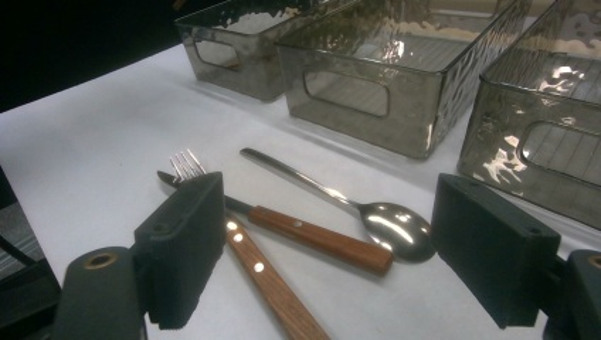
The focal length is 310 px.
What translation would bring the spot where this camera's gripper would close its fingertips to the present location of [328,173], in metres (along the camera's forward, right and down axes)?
(0.140, 0.014, -0.004)

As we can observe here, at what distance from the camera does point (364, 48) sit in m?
0.400

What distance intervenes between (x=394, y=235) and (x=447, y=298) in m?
0.046

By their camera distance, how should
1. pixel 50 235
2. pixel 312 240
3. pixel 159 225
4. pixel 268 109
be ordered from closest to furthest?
pixel 159 225 < pixel 312 240 < pixel 50 235 < pixel 268 109

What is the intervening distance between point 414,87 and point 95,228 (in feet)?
0.853

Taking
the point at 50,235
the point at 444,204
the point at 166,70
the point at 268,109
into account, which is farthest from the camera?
the point at 166,70

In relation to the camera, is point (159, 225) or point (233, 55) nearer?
point (159, 225)

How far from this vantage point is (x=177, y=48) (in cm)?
52.7

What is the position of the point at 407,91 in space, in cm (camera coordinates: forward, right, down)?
(21.4, 7.5, -5.5)

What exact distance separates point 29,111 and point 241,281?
16.73 inches

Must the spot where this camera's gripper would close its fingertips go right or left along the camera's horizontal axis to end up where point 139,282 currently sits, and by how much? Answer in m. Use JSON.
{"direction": "left", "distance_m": 0.041}

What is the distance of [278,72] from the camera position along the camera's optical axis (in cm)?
33.9

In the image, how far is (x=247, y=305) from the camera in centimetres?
17.8

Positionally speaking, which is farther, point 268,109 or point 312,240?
point 268,109

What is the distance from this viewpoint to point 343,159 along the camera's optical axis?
0.263 meters

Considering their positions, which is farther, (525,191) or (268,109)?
(268,109)

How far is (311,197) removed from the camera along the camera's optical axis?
0.774ft

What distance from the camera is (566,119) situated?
0.159m

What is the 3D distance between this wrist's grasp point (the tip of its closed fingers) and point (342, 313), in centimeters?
9.3

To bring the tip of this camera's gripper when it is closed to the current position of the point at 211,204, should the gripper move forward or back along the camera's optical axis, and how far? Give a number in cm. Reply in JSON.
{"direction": "back", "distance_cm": 2.9}

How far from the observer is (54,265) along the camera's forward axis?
0.712ft

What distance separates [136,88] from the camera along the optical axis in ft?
1.405

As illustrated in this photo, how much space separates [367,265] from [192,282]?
0.127 metres

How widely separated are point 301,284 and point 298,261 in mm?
16

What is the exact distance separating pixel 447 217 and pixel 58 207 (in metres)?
0.305

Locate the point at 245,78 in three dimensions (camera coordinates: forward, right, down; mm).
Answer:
(350, -61, -104)

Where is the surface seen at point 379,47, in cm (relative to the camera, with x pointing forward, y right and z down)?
(41.9, 10.8, -16.7)
